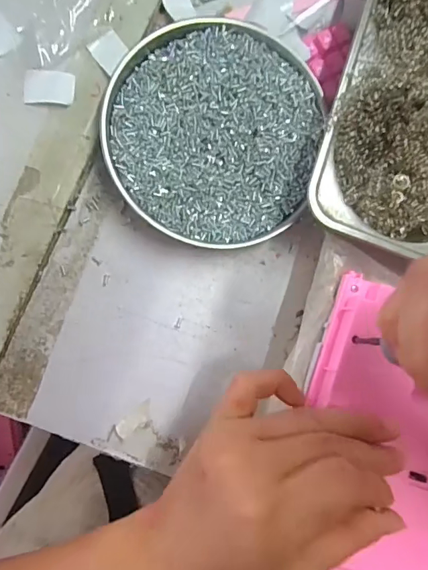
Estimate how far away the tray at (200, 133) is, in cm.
27.7
